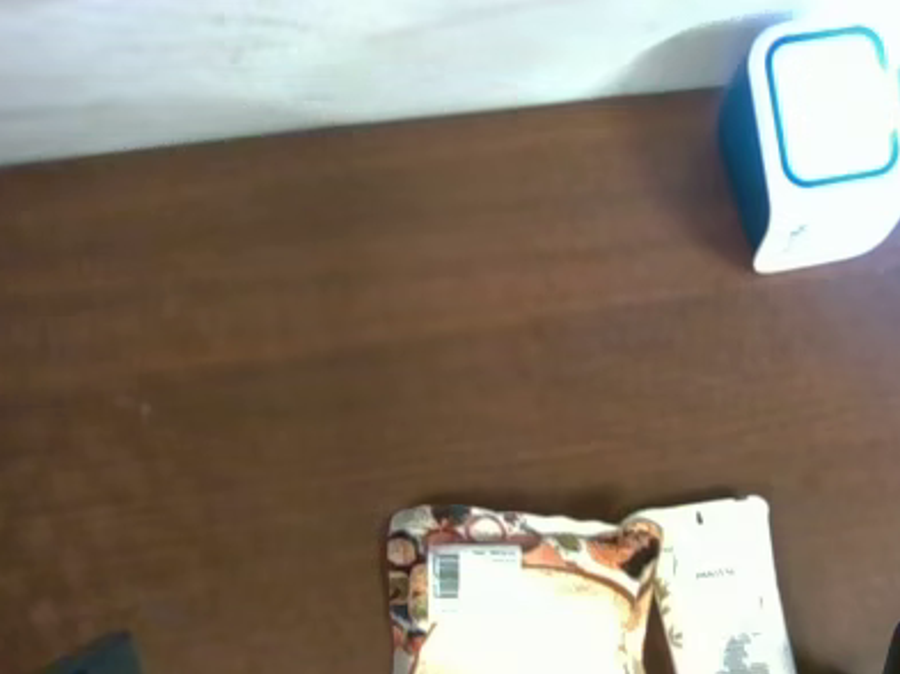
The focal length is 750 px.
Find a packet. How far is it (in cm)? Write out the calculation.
Pixel: (520, 588)
Endpoints: (392, 661), (640, 661)
Apparent size = 640 - 392 = 248 px
Actual size ≈ 12.8 cm
Depth = focal length * actual size / apparent size = 750 * 12.8 / 248 = 38.7 cm
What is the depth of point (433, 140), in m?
0.485
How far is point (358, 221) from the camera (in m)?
0.466
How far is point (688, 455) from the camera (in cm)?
44.1
